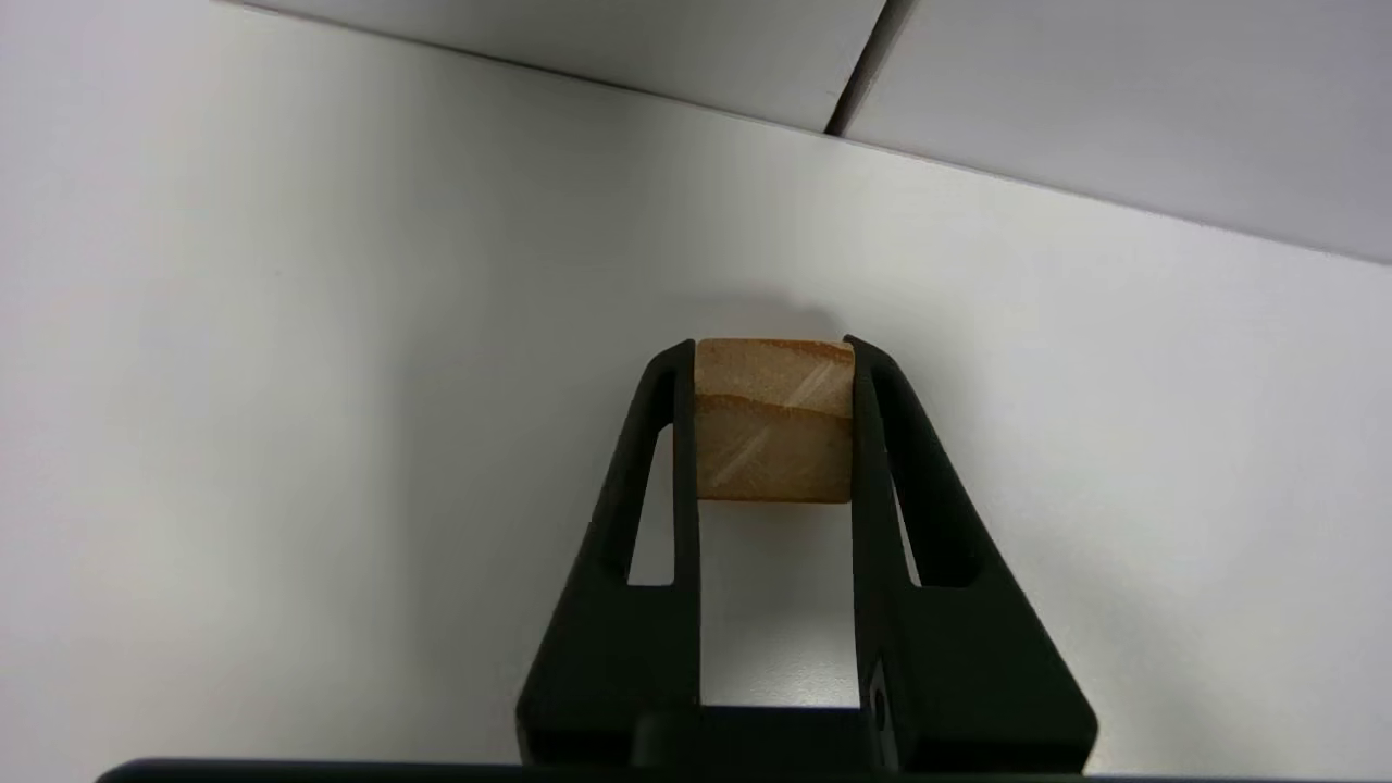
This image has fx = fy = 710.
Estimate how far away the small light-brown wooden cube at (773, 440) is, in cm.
12.3
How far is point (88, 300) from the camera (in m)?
0.15
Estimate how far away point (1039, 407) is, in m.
0.16
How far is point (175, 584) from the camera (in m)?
0.14
